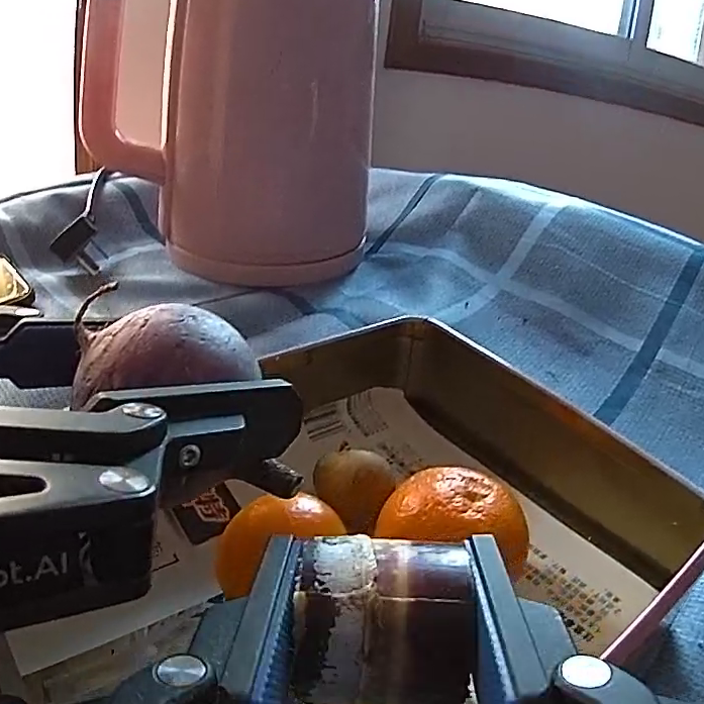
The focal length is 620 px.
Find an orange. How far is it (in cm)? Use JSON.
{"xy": [444, 505], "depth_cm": 17.6}
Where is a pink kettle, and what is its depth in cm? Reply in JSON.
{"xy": [259, 168], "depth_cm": 34.3}
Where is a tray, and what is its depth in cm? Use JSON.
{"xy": [601, 487], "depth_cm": 20.6}
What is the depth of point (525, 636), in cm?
8.5
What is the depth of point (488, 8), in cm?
104.5
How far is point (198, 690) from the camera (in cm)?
7.2
